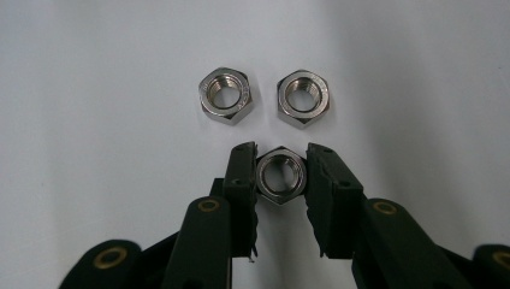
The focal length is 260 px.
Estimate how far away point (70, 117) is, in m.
0.121
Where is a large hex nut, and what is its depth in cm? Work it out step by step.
Pixel: (225, 77)
Opposite edges: (220, 67), (230, 124)
Size in the image = √((230 − 220)² + (124 − 67)²) = 58 px
True size ≈ 2.5 cm
Distance from the camera = focal length × true size ÷ size in the image = 260 × 2.5 ÷ 58 = 11.2 cm
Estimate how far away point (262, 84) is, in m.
0.121
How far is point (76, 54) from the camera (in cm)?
12.6
